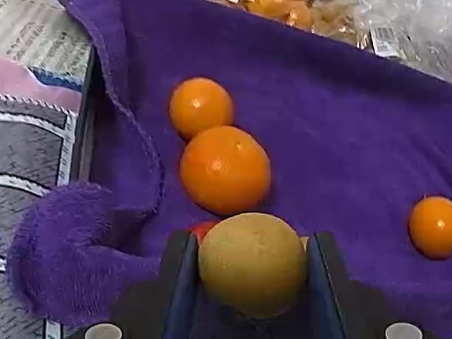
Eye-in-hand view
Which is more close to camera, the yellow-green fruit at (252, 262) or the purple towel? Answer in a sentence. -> The yellow-green fruit is nearer the lens.
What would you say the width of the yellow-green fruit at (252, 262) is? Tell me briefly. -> Just about 0.026 metres.
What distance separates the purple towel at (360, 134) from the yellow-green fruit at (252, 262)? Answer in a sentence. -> I get 0.227 metres.
